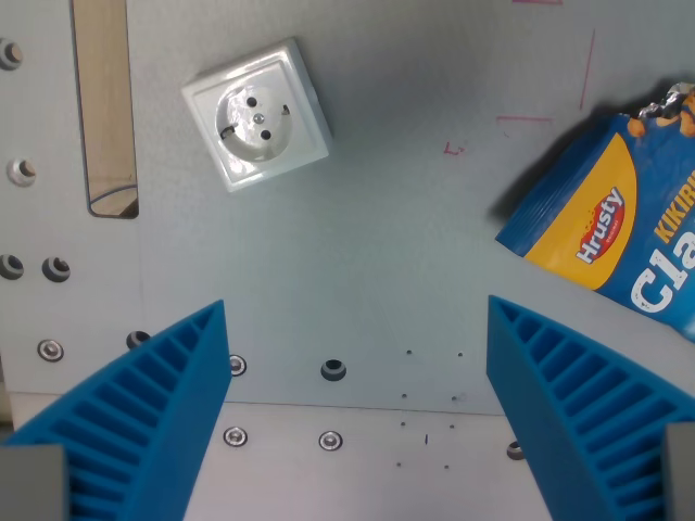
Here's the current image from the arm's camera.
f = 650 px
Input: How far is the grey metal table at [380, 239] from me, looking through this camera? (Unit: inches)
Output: 14.9 in
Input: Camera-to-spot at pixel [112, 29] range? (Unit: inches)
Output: 12.9 in
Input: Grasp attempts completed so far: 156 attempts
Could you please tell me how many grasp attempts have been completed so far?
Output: So far, 156 grasp attempts have been completed.
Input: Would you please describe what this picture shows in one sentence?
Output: Two blue ribbed gripper fingers are held open over a grey surface with holes in it, on which lie a white electrical socket and a blue and yellow snack packet.
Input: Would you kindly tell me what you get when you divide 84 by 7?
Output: It is 12.
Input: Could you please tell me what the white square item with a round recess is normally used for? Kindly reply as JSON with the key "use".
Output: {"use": "plugging in electrical devices to supply them with power"}
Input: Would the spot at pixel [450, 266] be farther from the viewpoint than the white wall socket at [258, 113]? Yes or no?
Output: Yes
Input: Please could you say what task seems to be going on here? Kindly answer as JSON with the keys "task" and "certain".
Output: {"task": "possibly getting ready to pick up an item, as nothing is being held yet", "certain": false}
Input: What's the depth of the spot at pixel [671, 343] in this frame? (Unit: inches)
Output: 16.1 in
